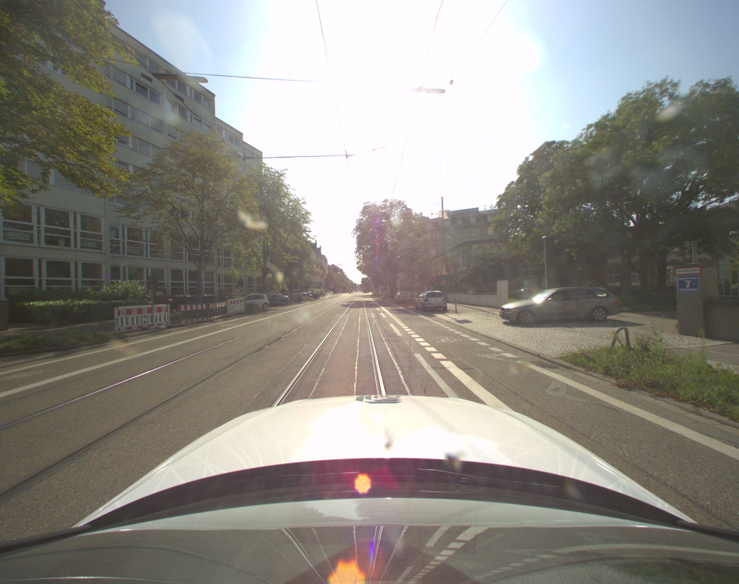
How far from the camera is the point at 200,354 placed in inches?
264

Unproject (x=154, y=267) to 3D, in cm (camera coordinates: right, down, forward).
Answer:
(-2198, -222, 2756)

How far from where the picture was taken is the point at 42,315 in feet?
49.3

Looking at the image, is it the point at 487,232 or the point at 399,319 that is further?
the point at 487,232

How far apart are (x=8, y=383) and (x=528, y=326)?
13872 millimetres

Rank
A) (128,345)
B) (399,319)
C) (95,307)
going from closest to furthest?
(128,345) < (399,319) < (95,307)

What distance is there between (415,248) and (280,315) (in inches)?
541

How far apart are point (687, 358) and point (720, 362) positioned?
0.47m

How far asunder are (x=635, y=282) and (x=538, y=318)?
31.1m

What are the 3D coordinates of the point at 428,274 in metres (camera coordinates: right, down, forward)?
(13.45, -3.84, 68.55)

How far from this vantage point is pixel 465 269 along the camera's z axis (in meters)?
40.5

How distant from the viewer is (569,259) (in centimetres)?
2110

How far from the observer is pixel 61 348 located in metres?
7.80

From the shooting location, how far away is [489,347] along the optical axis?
7453mm

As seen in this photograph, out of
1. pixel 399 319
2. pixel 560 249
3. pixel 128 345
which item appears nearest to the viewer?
pixel 128 345

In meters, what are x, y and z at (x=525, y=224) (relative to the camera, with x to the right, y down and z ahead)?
(14.24, -6.17, 26.18)

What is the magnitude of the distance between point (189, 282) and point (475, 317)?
30.6 meters

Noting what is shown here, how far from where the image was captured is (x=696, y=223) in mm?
15255

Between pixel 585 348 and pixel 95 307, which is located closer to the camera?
pixel 585 348

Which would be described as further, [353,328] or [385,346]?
[353,328]

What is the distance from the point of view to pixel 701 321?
24.4 feet

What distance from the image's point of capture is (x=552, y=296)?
1268 cm

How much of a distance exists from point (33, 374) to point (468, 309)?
18.4m
